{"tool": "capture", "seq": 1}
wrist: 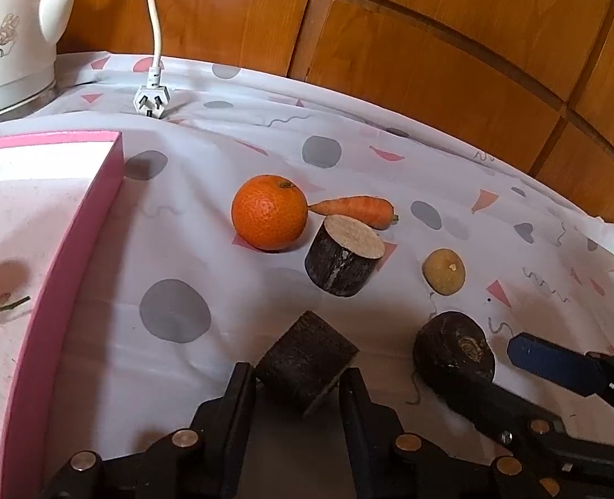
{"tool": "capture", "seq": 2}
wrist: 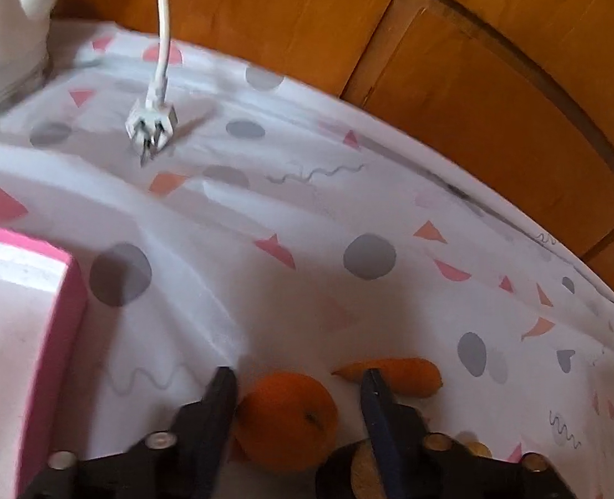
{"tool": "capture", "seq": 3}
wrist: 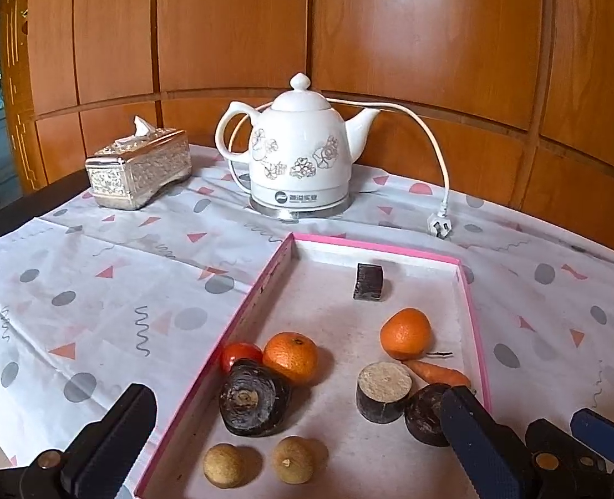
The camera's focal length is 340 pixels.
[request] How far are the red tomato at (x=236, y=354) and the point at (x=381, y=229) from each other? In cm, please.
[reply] 26.0
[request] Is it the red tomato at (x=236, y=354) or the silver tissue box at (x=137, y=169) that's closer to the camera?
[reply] red tomato
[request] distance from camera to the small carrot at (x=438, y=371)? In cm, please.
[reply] 22.8
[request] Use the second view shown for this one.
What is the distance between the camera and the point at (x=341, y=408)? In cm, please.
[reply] 14.6
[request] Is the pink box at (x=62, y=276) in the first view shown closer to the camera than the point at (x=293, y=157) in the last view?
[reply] Yes
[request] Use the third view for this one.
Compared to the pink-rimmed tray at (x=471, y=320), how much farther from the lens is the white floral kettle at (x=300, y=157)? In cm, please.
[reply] 17.2
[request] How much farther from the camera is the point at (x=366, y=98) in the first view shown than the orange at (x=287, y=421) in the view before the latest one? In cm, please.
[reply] 29.6
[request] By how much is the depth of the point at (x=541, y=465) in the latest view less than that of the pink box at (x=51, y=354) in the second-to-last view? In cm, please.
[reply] 3.0
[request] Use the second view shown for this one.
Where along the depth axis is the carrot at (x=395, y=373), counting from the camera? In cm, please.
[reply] 15.6
